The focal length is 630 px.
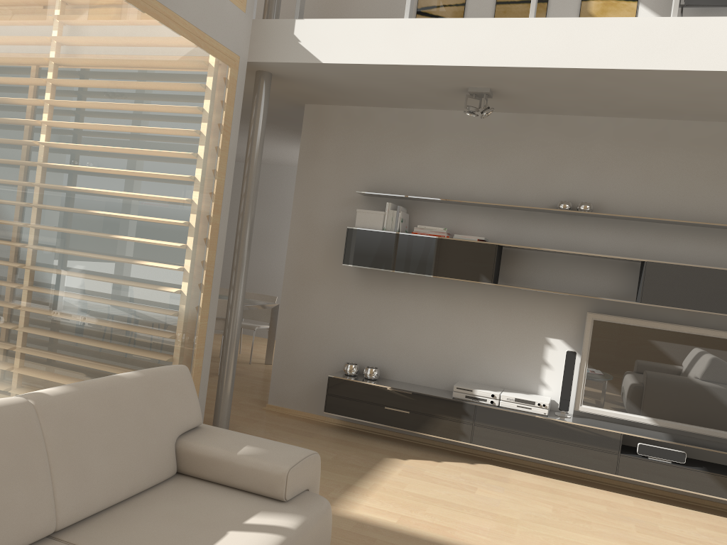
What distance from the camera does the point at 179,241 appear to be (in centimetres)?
398

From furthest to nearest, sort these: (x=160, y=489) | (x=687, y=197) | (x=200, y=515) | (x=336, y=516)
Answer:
(x=687, y=197)
(x=336, y=516)
(x=160, y=489)
(x=200, y=515)

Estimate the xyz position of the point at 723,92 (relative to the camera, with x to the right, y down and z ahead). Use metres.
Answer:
(2.19, -1.09, 3.83)

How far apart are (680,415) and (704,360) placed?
42 cm

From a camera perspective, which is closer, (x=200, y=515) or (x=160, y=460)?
(x=200, y=515)

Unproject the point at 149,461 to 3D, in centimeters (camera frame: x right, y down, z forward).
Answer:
(-83, 73, 244)

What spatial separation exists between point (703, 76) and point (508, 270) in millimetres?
1897

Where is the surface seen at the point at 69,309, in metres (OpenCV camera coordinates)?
(-1.49, 0.18, 3.18)

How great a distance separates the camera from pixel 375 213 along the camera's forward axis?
4969 millimetres

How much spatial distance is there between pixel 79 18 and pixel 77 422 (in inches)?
77.4

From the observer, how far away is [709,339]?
4366mm

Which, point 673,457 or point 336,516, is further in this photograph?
point 673,457

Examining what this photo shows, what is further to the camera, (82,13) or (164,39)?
(164,39)

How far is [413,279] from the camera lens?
5.15 metres

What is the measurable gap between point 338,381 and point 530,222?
1957mm

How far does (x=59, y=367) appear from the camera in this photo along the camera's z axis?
10.4 ft

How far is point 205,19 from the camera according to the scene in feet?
12.9

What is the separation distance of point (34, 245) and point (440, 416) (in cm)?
305

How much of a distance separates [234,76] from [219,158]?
584 mm

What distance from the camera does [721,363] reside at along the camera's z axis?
4339mm

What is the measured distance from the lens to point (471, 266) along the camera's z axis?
4.70 meters

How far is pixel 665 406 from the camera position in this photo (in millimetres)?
4445

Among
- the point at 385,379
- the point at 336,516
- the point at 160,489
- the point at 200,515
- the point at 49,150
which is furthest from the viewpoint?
the point at 385,379
